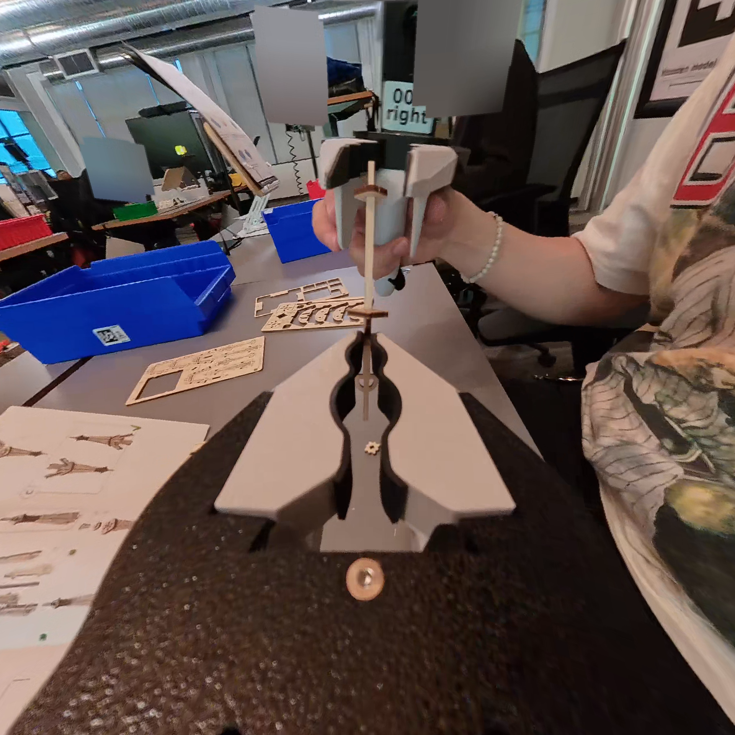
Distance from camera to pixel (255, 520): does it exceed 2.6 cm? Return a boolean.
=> true
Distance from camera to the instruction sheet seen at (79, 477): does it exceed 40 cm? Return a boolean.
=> false
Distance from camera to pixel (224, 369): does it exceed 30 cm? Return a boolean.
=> true
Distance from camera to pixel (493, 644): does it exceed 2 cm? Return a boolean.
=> true
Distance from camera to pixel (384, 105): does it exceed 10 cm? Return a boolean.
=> true
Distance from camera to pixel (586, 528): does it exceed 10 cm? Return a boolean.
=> false
